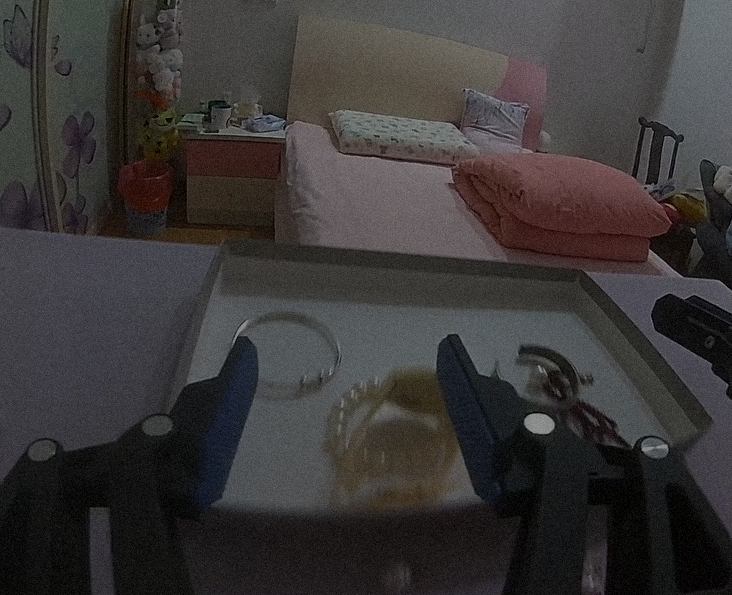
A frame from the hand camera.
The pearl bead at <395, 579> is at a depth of 14.8 centimetres.
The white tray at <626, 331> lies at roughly 29.5 centimetres from the camera.
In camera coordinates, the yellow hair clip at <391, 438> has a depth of 21.0 centimetres.
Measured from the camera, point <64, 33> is 91.7 centimetres away.
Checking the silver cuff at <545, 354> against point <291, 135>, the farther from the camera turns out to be point <291, 135>.
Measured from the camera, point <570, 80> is 207.6 centimetres away.
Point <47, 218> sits 112.7 centimetres from the camera.
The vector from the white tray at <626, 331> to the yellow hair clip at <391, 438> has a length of 22.4 centimetres.
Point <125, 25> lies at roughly 138.9 centimetres from the camera.
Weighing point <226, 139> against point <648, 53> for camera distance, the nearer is point <226, 139>.
